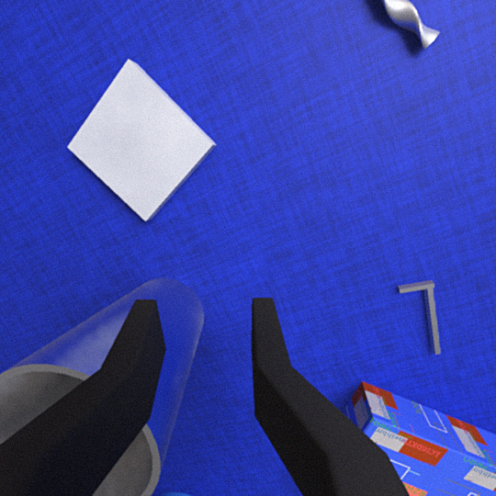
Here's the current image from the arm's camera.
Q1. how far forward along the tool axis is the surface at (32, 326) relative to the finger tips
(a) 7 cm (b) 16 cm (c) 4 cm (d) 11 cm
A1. (d)

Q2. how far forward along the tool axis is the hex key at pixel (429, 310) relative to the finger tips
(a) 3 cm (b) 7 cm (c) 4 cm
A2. (b)

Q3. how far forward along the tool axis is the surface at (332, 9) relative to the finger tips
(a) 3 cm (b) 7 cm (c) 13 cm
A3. (c)

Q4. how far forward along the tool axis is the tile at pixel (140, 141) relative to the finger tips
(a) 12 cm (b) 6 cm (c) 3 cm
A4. (a)

